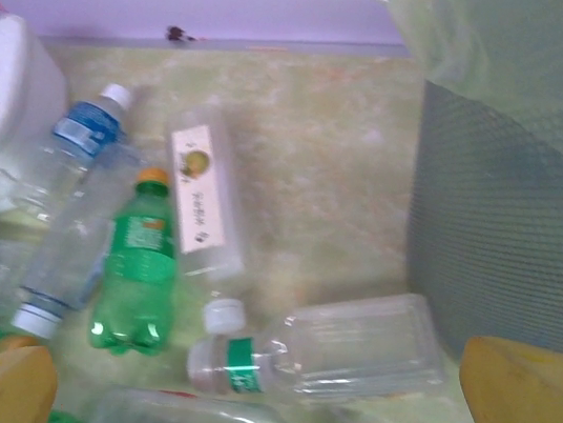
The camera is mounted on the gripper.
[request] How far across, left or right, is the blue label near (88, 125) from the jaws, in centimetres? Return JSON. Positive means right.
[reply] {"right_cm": -16.0}
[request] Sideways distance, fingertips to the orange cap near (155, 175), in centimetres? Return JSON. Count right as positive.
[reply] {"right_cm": -8.6}
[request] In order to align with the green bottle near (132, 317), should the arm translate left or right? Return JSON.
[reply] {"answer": "left"}
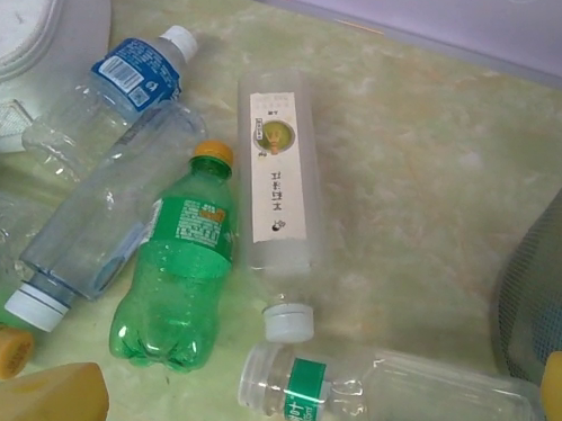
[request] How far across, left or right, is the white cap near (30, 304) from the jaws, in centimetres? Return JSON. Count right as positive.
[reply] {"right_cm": -17.6}
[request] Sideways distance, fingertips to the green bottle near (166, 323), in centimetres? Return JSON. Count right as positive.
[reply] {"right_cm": -8.7}
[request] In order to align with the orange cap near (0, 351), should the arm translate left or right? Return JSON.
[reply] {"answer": "left"}
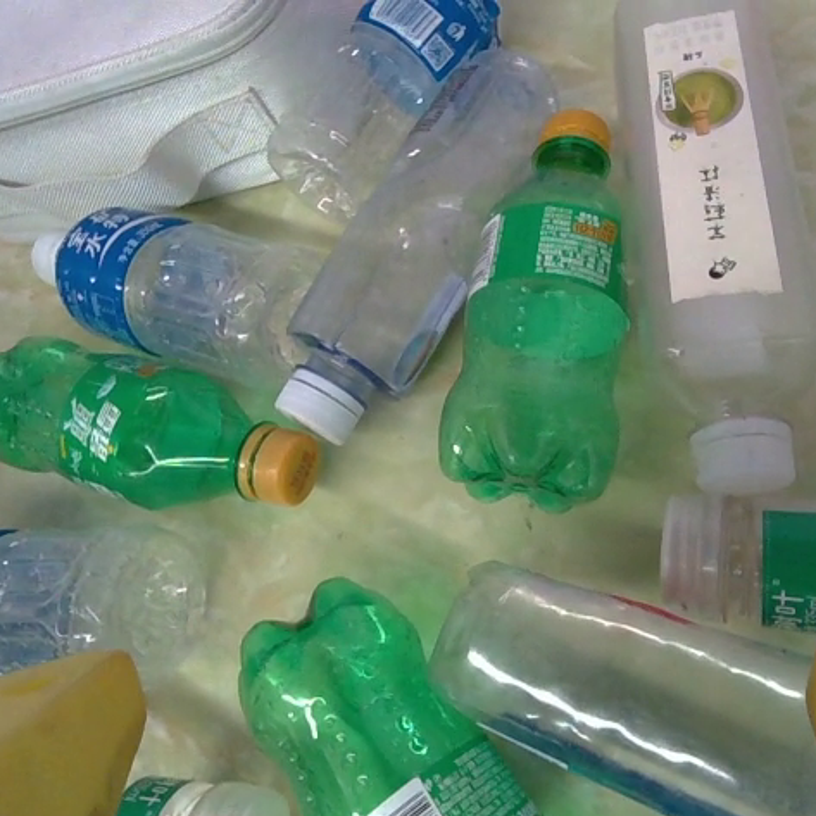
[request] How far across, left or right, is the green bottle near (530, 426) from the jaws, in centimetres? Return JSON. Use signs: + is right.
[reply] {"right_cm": 2.1}
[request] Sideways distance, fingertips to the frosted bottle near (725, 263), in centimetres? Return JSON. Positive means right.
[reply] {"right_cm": 8.3}
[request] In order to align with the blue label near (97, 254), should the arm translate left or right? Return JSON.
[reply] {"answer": "left"}
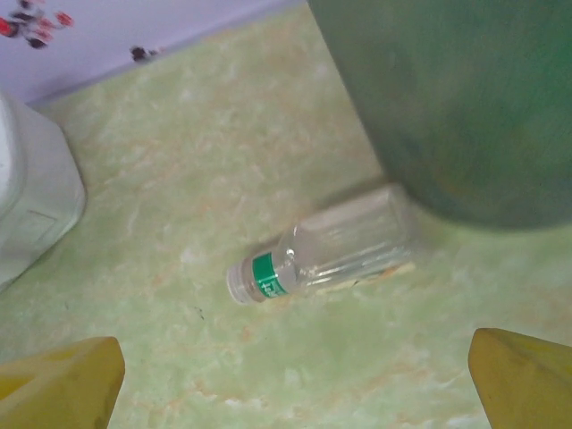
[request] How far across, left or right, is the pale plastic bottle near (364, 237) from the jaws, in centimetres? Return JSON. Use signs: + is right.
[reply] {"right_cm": 5.1}
